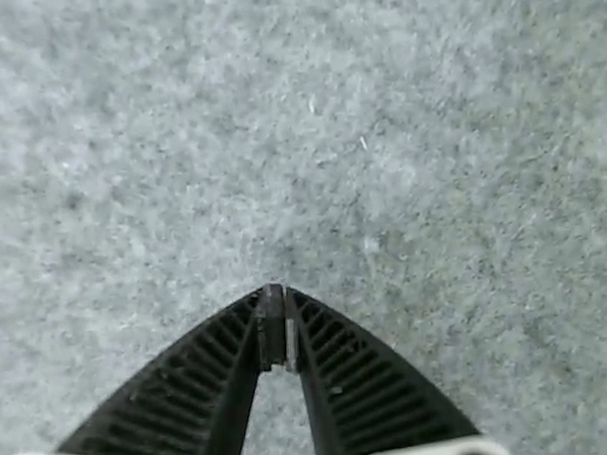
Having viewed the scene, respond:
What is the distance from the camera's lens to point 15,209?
0.373 feet

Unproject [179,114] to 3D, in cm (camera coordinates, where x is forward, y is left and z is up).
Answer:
(11.3, 2.6, 2.4)

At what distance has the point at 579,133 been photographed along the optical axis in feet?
0.404

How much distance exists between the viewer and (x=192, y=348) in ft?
0.336

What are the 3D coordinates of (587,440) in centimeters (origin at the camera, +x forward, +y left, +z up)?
(13.9, -7.3, -5.4)

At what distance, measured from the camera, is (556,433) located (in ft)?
0.451

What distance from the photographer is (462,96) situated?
0.390ft

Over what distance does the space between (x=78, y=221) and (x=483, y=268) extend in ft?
0.303

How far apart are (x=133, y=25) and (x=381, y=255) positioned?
7.3cm

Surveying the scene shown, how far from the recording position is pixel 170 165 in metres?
0.115

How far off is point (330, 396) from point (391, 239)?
0.043 metres

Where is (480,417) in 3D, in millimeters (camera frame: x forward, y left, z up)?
(135, -44, -47)

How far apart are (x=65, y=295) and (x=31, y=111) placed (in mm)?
40

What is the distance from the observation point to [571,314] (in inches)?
5.21

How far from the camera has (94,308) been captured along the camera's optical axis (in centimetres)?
11.9

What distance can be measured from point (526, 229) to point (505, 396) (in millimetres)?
42

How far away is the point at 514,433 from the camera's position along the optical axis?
0.447ft

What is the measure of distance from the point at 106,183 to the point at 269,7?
51mm
